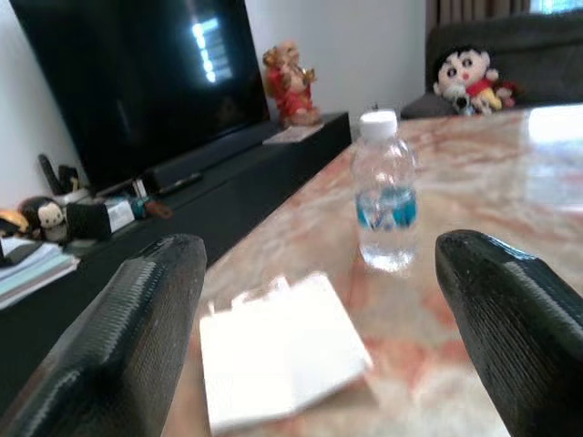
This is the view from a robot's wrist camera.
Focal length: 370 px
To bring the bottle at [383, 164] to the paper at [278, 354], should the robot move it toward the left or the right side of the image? left
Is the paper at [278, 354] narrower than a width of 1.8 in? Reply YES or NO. NO
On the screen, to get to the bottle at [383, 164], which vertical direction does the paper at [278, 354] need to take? up
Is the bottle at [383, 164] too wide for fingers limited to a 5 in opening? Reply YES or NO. NO
